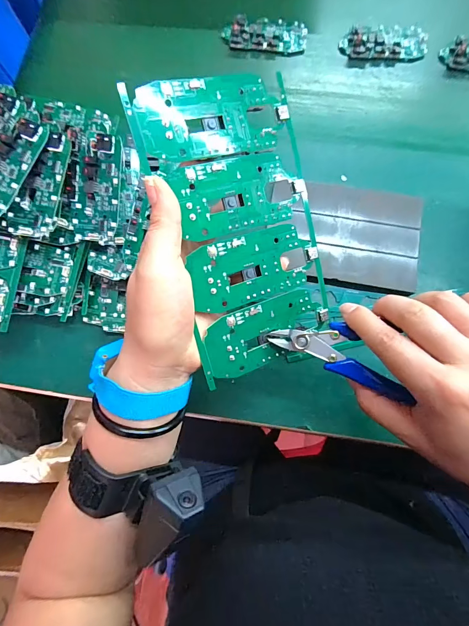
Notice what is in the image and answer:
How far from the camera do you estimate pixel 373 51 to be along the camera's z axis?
1.210 feet

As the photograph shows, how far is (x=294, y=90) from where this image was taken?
36.8cm

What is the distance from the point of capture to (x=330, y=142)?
0.353 metres

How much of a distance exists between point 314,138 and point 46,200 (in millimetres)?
274

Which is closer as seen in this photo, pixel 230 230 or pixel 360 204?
pixel 230 230

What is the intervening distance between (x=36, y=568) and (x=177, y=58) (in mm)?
514

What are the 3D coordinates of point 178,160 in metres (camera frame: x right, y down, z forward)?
(-0.034, -0.092, 0.197)

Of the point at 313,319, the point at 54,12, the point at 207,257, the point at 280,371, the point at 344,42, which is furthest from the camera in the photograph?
the point at 54,12

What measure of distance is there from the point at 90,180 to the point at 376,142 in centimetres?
29.4

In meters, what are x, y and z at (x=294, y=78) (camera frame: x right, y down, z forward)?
(0.070, -0.270, 0.375)

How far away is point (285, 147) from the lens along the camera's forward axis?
0.223 metres

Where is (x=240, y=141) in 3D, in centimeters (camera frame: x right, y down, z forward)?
(0.4, -11.1, 21.1)

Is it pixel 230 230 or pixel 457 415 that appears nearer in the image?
pixel 457 415

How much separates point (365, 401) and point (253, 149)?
0.185 metres

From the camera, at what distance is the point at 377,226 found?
0.320 meters

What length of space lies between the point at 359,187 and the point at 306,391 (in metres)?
0.213

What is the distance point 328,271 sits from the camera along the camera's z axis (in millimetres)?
313

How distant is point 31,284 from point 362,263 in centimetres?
30.5

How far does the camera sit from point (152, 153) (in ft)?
0.628

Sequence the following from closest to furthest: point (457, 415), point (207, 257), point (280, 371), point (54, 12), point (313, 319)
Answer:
point (457, 415)
point (207, 257)
point (313, 319)
point (280, 371)
point (54, 12)

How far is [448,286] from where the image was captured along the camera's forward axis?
31.8 centimetres

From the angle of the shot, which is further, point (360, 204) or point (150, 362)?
point (360, 204)

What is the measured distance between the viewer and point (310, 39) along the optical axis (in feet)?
1.262
